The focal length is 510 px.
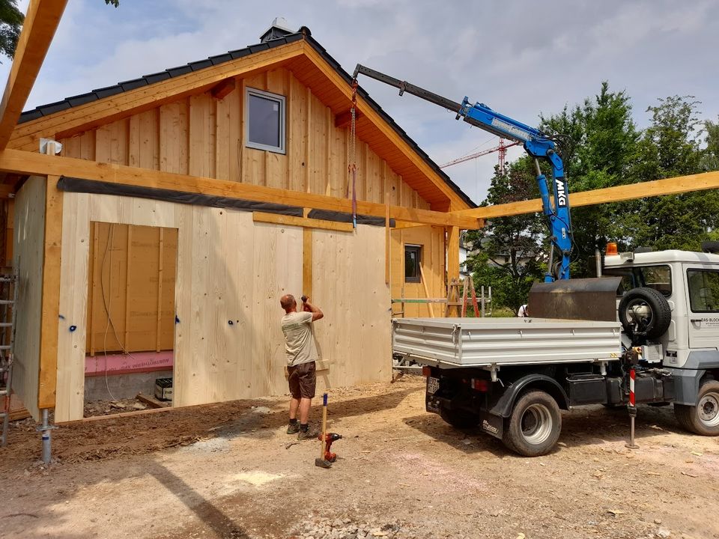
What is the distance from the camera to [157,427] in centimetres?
709

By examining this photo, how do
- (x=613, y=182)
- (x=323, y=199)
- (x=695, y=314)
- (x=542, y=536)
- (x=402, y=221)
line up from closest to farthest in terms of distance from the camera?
(x=542, y=536), (x=695, y=314), (x=323, y=199), (x=402, y=221), (x=613, y=182)

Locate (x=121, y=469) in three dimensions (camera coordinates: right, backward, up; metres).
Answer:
(-2.54, -5.41, -2.14)

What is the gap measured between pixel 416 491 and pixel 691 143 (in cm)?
3256

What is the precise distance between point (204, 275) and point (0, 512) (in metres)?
3.45

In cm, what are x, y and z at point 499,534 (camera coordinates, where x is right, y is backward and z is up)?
(110, -398, -208)

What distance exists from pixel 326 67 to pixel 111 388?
7.39 metres

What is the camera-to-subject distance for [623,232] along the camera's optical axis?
2597 cm

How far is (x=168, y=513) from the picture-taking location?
431 cm

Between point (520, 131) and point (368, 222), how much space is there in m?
3.40

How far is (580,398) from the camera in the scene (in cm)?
625

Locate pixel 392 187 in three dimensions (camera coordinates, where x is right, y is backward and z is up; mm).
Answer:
(773, -11750, 1902)

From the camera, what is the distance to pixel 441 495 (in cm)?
472

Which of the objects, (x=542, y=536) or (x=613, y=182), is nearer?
(x=542, y=536)

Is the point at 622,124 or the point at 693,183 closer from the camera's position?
the point at 693,183

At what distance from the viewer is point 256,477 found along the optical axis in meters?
5.16

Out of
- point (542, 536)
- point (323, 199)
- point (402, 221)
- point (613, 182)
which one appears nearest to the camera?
point (542, 536)

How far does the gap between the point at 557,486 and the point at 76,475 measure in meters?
4.87

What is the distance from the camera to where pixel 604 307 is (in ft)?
22.3

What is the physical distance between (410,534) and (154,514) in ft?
7.08

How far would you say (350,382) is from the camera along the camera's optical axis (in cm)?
861

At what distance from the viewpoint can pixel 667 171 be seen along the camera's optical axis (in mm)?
28672

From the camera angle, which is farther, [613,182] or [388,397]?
[613,182]
